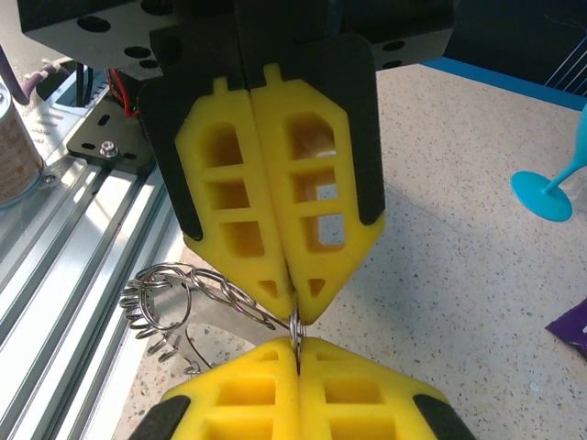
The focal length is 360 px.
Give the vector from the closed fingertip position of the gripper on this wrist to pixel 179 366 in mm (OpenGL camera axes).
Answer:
(-74, -55, -130)

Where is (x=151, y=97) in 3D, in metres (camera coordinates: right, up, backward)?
(-0.033, 0.029, -0.081)

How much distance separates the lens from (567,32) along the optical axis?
55.5cm

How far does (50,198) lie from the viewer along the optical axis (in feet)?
0.888

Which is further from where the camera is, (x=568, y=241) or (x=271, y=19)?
(x=568, y=241)

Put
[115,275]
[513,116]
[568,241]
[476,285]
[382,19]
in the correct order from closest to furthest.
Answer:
[382,19]
[115,275]
[476,285]
[568,241]
[513,116]

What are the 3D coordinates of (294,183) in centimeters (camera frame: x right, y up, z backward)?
(0.0, 0.9, -8.3)

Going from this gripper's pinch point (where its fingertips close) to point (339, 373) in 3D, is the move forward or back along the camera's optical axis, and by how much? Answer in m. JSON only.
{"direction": "back", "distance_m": 0.022}

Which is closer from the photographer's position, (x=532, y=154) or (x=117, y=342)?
(x=117, y=342)

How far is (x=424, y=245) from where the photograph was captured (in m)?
0.328

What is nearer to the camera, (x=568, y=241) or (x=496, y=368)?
(x=496, y=368)

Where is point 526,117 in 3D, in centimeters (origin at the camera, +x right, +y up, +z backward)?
(33.9, 15.5, -51.9)

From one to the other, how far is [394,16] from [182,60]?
0.055 metres

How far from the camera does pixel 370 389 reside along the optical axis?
7.0cm

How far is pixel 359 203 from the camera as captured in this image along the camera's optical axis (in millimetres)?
81

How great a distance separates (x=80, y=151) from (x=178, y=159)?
262mm

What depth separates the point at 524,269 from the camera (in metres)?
0.338

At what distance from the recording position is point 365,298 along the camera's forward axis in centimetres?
28.2

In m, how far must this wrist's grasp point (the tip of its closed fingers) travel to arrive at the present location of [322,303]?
0.015

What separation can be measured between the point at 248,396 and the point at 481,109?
0.547m

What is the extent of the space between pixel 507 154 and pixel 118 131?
17.53 inches

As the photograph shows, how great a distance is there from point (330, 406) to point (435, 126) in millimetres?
454

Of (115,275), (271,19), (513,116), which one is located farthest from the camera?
(513,116)

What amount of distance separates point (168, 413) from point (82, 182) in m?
0.281

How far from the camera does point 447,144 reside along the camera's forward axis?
1.417ft

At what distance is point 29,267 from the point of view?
0.239m

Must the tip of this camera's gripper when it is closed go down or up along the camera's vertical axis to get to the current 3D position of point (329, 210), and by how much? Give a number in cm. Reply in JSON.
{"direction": "up", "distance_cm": 3.8}
